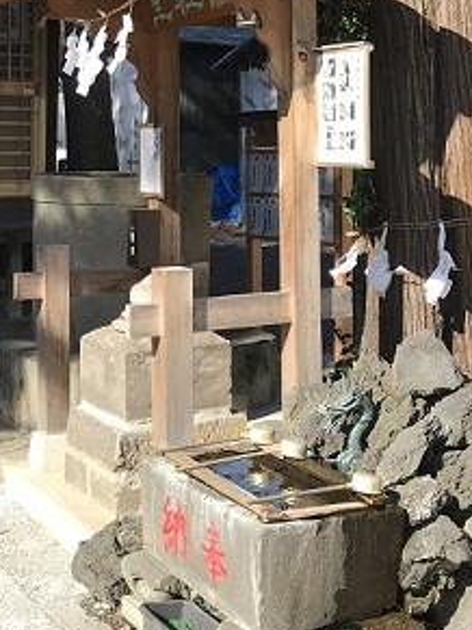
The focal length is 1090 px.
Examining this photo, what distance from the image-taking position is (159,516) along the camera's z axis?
159 inches

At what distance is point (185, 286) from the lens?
4.63m

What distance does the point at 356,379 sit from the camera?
4.52 m

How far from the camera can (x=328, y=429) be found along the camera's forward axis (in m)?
4.30

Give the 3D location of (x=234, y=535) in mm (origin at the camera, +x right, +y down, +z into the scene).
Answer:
(-3, 680, 3516)

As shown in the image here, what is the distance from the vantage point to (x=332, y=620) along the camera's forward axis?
3587mm

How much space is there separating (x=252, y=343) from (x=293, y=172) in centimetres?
186

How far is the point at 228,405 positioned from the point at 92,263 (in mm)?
1600

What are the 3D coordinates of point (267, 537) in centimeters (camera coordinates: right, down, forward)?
(10, 66, 340)

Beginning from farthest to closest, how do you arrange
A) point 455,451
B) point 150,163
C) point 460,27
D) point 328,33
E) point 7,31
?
point 7,31
point 328,33
point 150,163
point 460,27
point 455,451

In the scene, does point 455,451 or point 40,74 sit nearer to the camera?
point 455,451

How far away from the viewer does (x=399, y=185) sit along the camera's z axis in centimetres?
531

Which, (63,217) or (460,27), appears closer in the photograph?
(460,27)

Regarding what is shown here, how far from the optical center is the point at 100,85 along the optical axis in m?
9.69

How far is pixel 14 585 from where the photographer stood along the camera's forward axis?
4699 millimetres

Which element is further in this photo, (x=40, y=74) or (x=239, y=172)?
(x=239, y=172)

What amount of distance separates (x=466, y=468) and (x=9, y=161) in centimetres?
720

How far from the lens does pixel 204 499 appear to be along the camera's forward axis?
372 centimetres

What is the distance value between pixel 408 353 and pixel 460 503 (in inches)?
25.5

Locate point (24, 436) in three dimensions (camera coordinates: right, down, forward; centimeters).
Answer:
(-119, 67, 627)

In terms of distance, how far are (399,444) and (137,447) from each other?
4.76ft

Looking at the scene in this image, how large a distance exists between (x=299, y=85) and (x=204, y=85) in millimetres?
15841

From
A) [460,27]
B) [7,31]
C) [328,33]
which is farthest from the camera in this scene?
[7,31]
